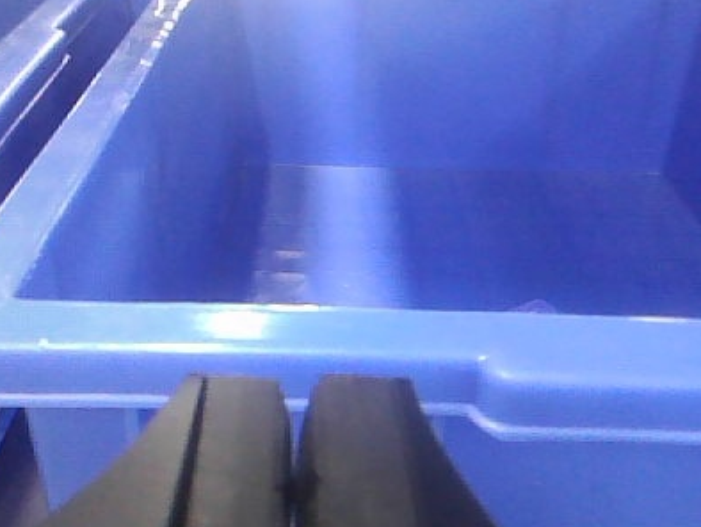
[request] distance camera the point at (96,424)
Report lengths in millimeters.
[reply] 195 mm
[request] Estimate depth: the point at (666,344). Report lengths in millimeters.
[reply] 187 mm
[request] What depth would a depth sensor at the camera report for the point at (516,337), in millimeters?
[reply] 187 mm
